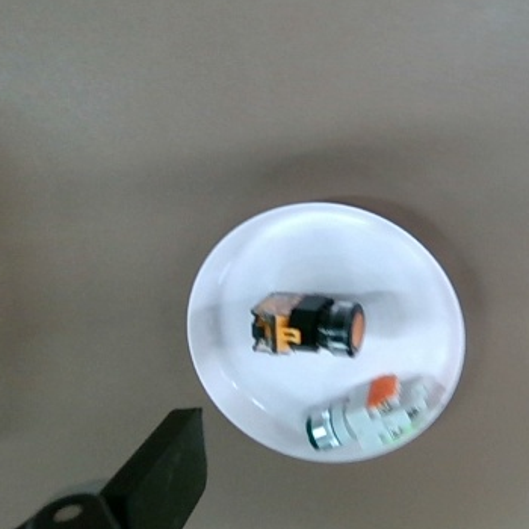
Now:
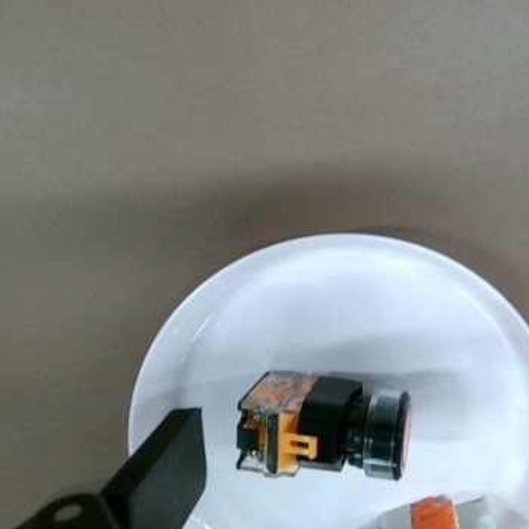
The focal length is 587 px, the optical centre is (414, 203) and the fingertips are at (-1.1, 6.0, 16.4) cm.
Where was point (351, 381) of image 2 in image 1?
[326, 298]
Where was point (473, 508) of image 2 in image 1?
[412, 382]
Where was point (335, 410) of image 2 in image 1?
[311, 313]
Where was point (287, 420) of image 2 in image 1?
[281, 320]
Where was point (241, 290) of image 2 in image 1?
[252, 240]
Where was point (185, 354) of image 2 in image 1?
[220, 281]
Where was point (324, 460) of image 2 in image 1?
[305, 344]
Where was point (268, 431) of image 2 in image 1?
[270, 327]
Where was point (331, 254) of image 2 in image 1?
[310, 216]
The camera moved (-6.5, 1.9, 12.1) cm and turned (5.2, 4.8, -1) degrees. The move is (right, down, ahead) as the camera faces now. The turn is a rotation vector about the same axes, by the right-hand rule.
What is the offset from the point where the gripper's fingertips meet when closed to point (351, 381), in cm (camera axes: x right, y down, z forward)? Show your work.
Match in image 1: (326, 298)
Lens distortion: small
With the camera's turn undone = (326, 298) rotated by (-5.2, -4.8, 1) degrees = (271, 354)
Parallax in x = 271 − 351 = -80 px
Pixels from centre = 271 − 414 = -143 px
Depth = (focal length × move right − pixels from centre × move ahead) / parallax = (587 × (-6.5) − (-143) × 12.1) / (-80) = (-3815.5 − (-1730.3)) / (-80) = -2085.2 / (-80) = 26.1 cm
Right of the camera = (x − centre x) × depth / focal length = (351 − 414) × 26.1 / 587 = -2.8 cm
Down from the camera = (y − centre y) × depth / focal length = (381 − 203) × 26.1 / 587 = 7.9 cm
Offset = (right, down, depth) − fingertips = (-2.8, 7.9, 26.1) − (-1.1, 6.0, 16.4) = (-1.7, 1.9, 9.7) cm
Between the fingers? no
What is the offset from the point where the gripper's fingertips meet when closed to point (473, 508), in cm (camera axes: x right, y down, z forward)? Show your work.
Match in image 1: (412, 382)
Lens distortion: small
With the camera's turn undone = (412, 382) rotated by (-5.2, -4.8, 1) degrees = (358, 442)
Parallax in x = 358 − 473 = -115 px
Pixels from centre = 358 − 414 = -56 px
Depth = (focal length × move right − pixels from centre × move ahead) / parallax = (587 × (-6.5) − (-56) × 12.1) / (-115) = (-3815.5 − (-677.6)) / (-115) = -3137.9 / (-115) = 27.3 cm
Right of the camera = (x − centre x) × depth / focal length = (473 − 414) × 27.3 / 587 = 2.7 cm
Down from the camera = (y − centre y) × depth / focal length = (508 − 203) × 27.3 / 587 = 14.2 cm
Offset = (right, down, depth) − fingertips = (2.7, 14.2, 27.3) − (-1.1, 6.0, 16.4) = (3.8, 8.2, 10.9) cm
Between the fingers? no
